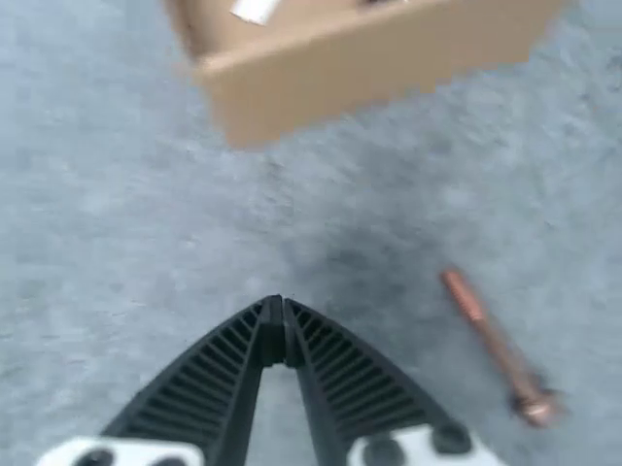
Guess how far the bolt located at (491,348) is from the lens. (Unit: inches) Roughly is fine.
It's roughly 8 in from the lens.
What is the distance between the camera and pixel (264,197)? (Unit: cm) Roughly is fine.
23 cm.
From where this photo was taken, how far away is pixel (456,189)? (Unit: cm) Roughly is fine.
It's 23 cm away.
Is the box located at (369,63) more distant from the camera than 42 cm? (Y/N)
N
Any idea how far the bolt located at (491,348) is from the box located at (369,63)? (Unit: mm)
It comes to 141 mm.
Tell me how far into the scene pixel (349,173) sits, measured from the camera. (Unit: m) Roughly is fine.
0.23 m.
